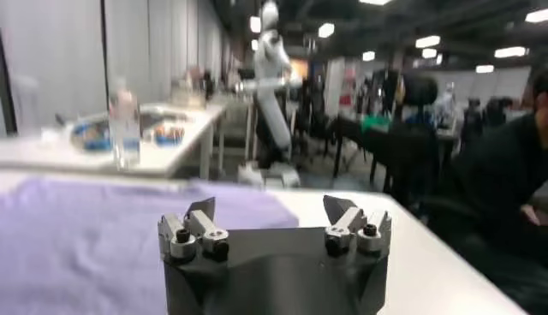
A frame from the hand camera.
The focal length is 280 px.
how far away is the surface at (306,20) from the camera in this shot
Tell me briefly.
The surface at (306,20) has a depth from the camera of 14.5 ft.
Find the distance between the surface at (306,34) and the camera. Tell me briefly.
Looking through the camera, the surface at (306,34) is about 14.8 ft away.
What's the spatial distance between the surface at (306,20) and the surface at (306,34)? Tell me briefly.
The Euclidean distance from the surface at (306,20) to the surface at (306,34) measures 0.6 ft.
